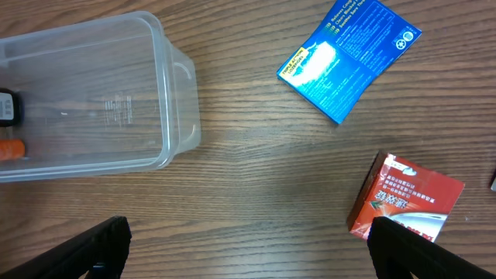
By how much, and which way, is the orange tube at (12, 148) off to the side of the gripper in cm? Round it.
About 32 centimeters to the left, I think.
sideways offset the blue packet at (362, 37) vs gripper
Answer in cm. Round it.
11 centimeters to the right or so.
How far must I translate sideways so my jaws align with the red box at (408, 194) in cm? Round it.
Roughly 15 centimeters to the right.
For the blue packet at (362, 37), give the up-or-down offset from the gripper's boresight in the wrist image. Answer in cm. Round it.
6 centimeters up in the tool frame.
Along the gripper's pointing direction, how far is the fingertip plane from the blue packet at (362, 37) in cm? Round it.
About 18 centimeters along the axis.
If I'm looking through this camera, how far away is the red box at (408, 194) in cm? Round it.
Around 23 centimeters.
